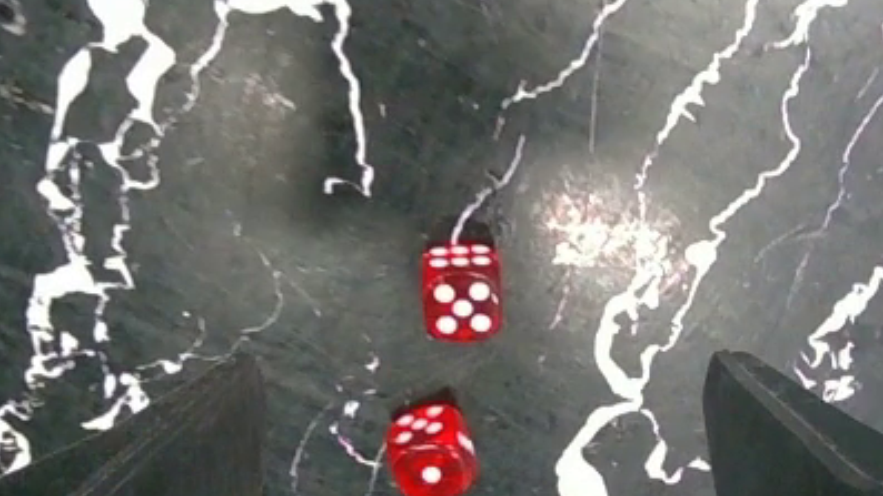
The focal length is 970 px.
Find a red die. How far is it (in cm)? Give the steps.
Position in the image: (454, 263)
Opposite edges: (458, 243), (463, 340)
Apparent size = sqrt((463 - 458)^2 + (340 - 243)^2) = 97 px
Real size: about 2.2 cm
Depth = focal length * real size / apparent size = 970 * 2.2 / 97 = 22.0 cm
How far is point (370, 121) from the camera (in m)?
0.214
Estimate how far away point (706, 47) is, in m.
0.212
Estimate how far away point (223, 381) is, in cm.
12.7
